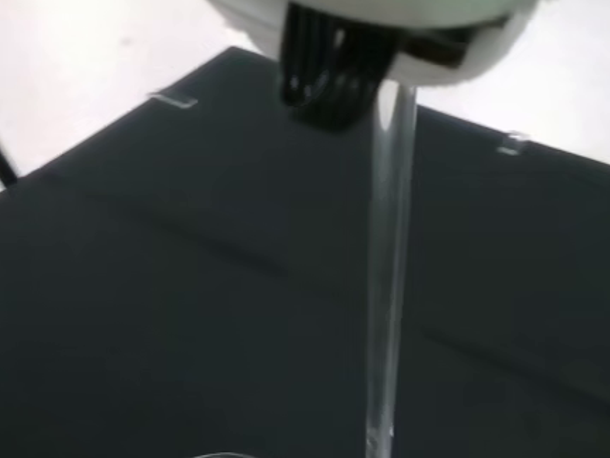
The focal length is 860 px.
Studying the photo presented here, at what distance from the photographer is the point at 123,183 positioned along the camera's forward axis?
2.506ft

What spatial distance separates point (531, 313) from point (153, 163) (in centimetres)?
36.1

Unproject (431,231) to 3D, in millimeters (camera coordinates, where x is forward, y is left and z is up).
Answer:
(752, -110, -2)

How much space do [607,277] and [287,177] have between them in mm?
291

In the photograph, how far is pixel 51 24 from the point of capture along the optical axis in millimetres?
2471

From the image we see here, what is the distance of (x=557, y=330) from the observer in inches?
26.03

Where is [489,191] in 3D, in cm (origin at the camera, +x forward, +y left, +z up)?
(81.1, -17.2, 3.5)

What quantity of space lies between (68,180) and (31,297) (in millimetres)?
157

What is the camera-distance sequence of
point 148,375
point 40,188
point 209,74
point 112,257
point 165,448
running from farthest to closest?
point 209,74, point 40,188, point 112,257, point 148,375, point 165,448

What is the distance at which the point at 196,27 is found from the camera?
254.3 centimetres

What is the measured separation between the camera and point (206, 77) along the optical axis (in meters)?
0.94

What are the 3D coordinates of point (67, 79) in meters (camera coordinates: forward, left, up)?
(2.243, 0.612, 0.383)

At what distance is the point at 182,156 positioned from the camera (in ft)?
2.65

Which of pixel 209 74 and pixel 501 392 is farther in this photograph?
pixel 209 74

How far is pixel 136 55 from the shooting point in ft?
7.81

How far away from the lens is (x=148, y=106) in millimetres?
879

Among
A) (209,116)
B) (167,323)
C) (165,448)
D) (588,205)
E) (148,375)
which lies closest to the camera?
(165,448)

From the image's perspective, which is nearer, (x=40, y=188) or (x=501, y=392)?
(x=501, y=392)

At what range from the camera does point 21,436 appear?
20.99 inches

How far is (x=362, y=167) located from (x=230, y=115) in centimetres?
15.3

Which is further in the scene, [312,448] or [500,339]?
[500,339]

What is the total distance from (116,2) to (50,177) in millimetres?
1999

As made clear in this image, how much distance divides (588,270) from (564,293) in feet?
0.14
